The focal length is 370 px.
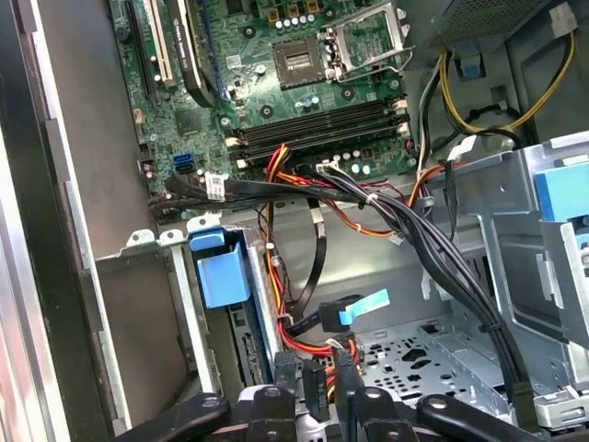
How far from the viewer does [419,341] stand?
12.64 inches

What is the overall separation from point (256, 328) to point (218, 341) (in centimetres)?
2.1

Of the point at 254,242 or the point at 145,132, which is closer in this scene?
the point at 254,242

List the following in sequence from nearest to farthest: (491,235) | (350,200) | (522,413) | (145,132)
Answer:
(522,413) → (491,235) → (350,200) → (145,132)

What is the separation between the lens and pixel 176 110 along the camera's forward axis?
0.331 m

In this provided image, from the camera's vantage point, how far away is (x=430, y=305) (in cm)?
34.6

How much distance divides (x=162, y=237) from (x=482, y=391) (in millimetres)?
206

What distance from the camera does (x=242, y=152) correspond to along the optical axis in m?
0.317

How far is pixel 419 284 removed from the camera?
346mm

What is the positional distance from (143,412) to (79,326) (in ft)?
0.292

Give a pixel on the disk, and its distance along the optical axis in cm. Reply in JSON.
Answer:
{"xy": [220, 275], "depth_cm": 19.0}

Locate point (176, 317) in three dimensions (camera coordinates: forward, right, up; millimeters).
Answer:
(340, -109, -86)

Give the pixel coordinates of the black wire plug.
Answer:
(311,380)

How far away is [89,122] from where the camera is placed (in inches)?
9.93

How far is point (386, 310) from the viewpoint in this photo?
346 mm

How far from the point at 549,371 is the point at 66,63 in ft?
1.145

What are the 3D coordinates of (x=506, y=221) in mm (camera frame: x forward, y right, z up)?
(214, 126, 2)

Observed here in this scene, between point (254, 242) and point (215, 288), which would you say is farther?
point (254, 242)

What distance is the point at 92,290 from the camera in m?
0.180
